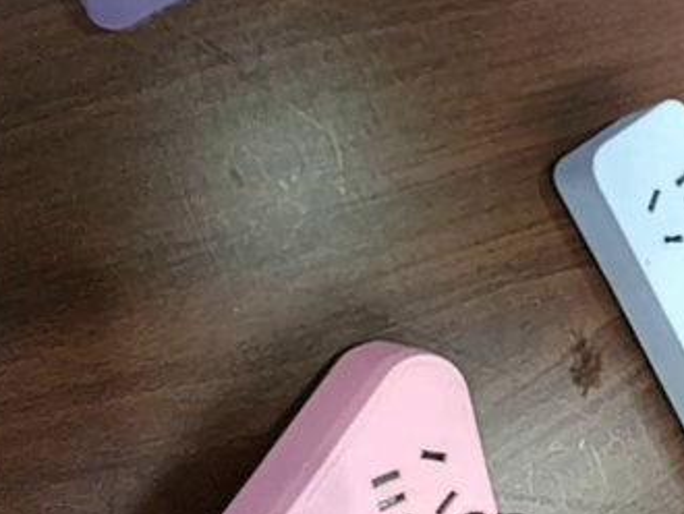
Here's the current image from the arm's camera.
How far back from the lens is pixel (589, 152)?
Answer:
around 19.3 cm
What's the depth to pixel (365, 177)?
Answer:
around 19.9 cm
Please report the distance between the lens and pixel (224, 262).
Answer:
around 19.0 cm
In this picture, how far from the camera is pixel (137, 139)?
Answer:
around 18.4 cm
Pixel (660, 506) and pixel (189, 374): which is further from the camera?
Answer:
pixel (660, 506)
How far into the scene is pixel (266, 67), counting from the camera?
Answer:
around 19.2 cm
